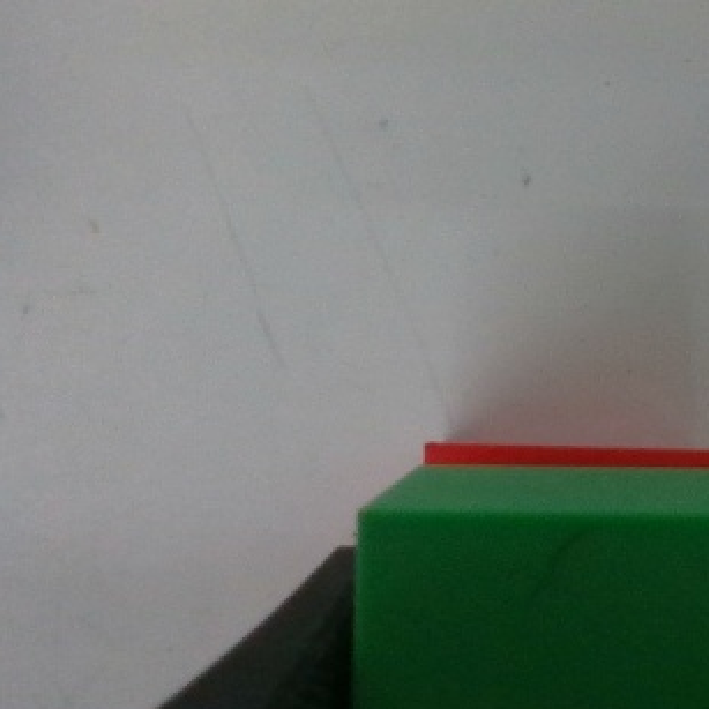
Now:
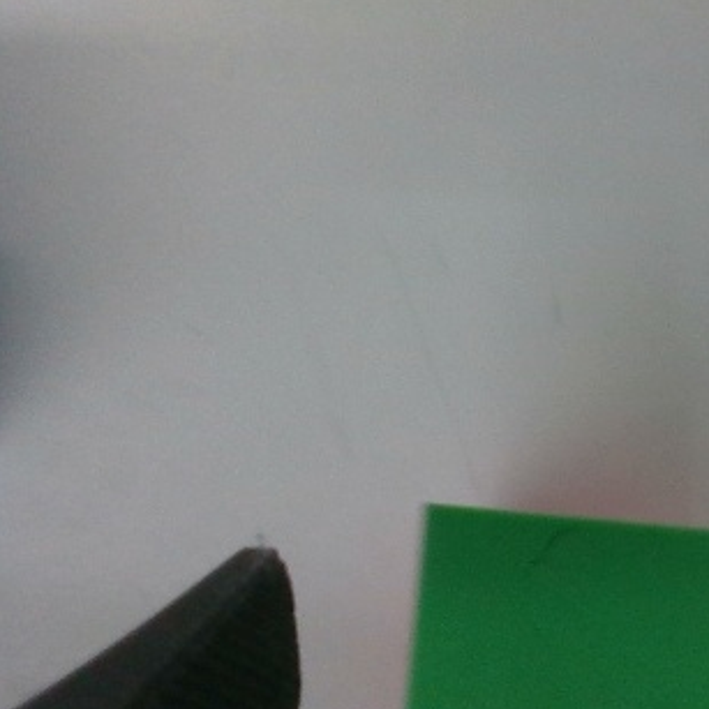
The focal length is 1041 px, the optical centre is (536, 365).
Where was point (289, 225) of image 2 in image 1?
[210, 87]
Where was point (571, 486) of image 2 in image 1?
[557, 381]
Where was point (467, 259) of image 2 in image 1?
[424, 122]
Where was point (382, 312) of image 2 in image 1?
[327, 188]
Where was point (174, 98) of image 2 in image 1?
out of view
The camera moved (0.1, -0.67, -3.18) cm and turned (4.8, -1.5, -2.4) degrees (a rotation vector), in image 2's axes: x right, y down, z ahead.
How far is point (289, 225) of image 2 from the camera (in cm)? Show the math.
Same point in image 1: (210, 87)
Lens distortion: small
Corrected for the turn = (210, 87) rotated by (-4.8, 1.5, 2.4) degrees = (255, 168)
Shift in y = 168 - 225 = -57 px
Pixels from centre = 168 - 365 = -197 px
Depth = (focal length * move down - pixels from centre * move ahead) / shift = (1041 * (-0.67) - (-197) * (-3.18)) / (-57) = (-697.47 - 626.46) / (-57) = -1323.93 / (-57) = 23.2 cm
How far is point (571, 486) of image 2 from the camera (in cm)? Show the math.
Same point in image 1: (557, 381)
Lens distortion: small
Corrected for the turn = (557, 381) rotated by (-4.8, 1.5, 2.4) degrees = (582, 470)
Shift in y = 470 - 486 = -16 px
Pixels from centre = 470 - 365 = 105 px
Depth = (focal length * move down - pixels from centre * move ahead) / shift = (1041 * (-0.67) - 105 * (-3.18)) / (-16) = (-697.47 - (-333.9)) / (-16) = -363.57 / (-16) = 22.7 cm
